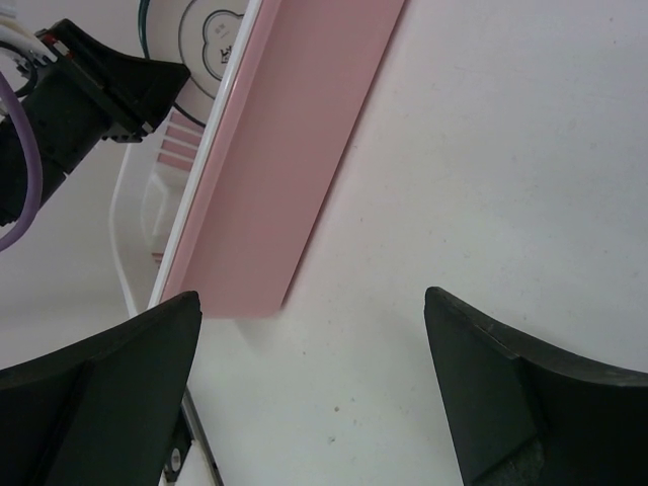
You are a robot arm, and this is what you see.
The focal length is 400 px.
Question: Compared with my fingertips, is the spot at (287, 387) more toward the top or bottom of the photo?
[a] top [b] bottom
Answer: [b] bottom

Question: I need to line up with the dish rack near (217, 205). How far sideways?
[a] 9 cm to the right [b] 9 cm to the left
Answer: [b] 9 cm to the left

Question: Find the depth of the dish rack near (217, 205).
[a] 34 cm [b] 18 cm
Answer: [a] 34 cm

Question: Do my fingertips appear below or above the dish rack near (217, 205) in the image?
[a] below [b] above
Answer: [a] below

